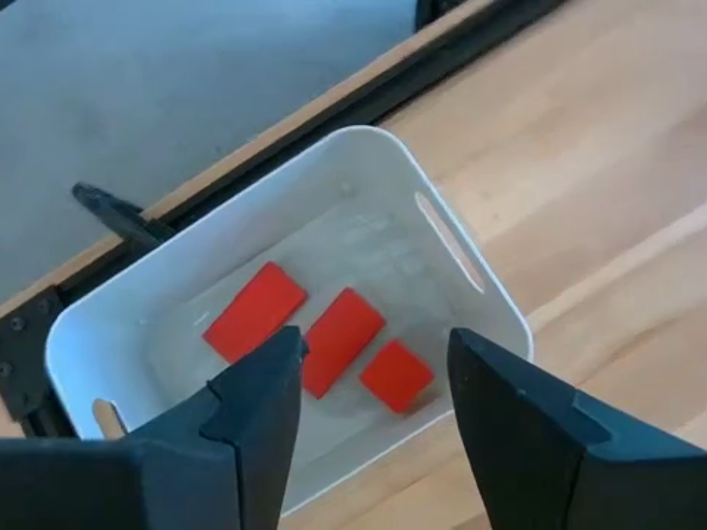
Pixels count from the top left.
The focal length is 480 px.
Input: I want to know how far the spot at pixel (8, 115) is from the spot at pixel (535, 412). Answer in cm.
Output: 149.4 centimeters
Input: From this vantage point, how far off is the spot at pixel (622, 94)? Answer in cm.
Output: 29.5 centimeters
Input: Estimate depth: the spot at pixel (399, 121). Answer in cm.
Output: 30.1 centimeters
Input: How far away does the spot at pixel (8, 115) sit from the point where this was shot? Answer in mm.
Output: 1178 millimeters
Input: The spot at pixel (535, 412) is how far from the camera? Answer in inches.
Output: 2.7 inches
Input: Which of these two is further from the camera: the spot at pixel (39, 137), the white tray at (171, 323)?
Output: The spot at pixel (39, 137)
